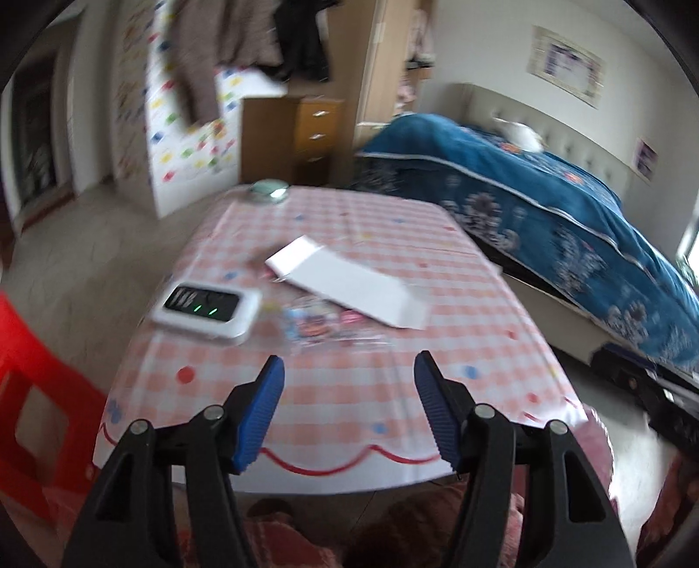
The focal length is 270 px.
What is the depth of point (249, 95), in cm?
121.3
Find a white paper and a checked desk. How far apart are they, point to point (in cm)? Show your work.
White paper: pixel (349, 282), depth ≈ 27.9 cm
Checked desk: pixel (480, 315), depth ≈ 27.6 cm
Gap in the image plane ≈ 15.1 cm
Depth gap = 27.9 − 27.6 = 0.3 cm
Distance = √(gap in the image plane² + depth gap²) = √(15.1² + 0.3²) = 15.1 cm
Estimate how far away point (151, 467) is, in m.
0.045
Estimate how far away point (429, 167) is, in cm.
55.3
